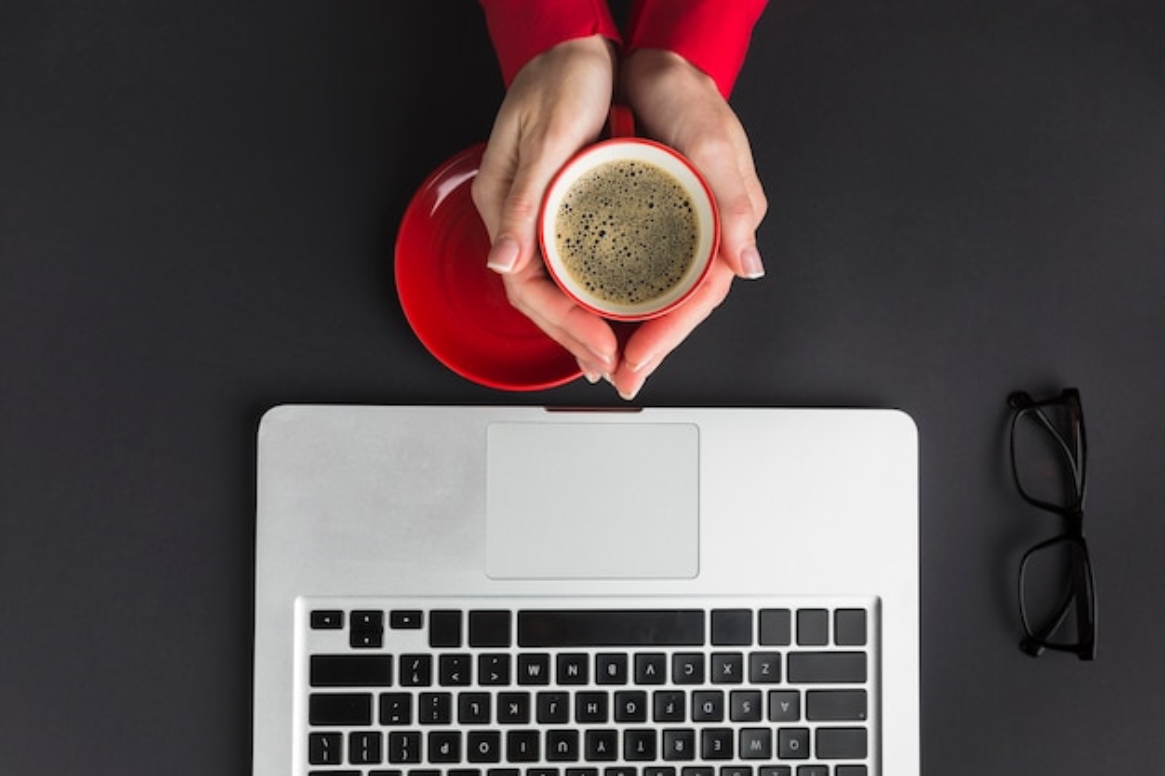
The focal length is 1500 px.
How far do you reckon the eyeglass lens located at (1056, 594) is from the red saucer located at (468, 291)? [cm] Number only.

34.0

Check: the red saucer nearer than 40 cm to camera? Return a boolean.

False

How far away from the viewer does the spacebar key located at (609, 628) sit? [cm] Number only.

74.4

